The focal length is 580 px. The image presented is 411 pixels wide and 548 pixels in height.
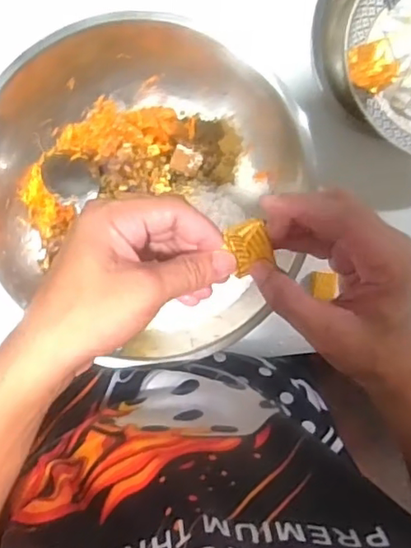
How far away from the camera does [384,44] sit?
1.974 ft

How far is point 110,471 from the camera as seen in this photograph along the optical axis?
0.36m

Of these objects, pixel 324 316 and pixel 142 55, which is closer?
pixel 324 316

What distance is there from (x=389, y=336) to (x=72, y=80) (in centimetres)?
38.9

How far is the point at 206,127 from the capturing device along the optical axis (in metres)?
0.60

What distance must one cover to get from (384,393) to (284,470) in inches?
2.98

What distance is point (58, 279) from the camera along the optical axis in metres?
0.30

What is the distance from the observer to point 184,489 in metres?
0.32

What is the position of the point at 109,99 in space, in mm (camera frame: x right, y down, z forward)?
(-97, -176, 583)

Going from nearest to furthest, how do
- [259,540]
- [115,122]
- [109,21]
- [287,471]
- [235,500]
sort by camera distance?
[259,540] → [235,500] → [287,471] → [109,21] → [115,122]

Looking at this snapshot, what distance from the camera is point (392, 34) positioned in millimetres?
608

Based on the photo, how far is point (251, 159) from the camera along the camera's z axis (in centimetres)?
59.1

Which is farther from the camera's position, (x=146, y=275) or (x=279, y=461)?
(x=279, y=461)

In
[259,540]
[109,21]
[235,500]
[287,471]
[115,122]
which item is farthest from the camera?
[115,122]

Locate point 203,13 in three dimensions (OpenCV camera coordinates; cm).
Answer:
(-0.3, -29.1, 65.0)

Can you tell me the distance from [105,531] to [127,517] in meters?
0.01

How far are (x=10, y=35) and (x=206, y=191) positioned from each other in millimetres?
287

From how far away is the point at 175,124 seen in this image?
1.930 feet

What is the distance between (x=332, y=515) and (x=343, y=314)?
0.11 meters

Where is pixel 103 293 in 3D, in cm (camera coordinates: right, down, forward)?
(-5.2, 1.0, 29.1)

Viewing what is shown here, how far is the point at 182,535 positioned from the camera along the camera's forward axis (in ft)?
0.94

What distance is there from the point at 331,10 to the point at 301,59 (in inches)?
2.13

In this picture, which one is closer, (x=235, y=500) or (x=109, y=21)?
(x=235, y=500)
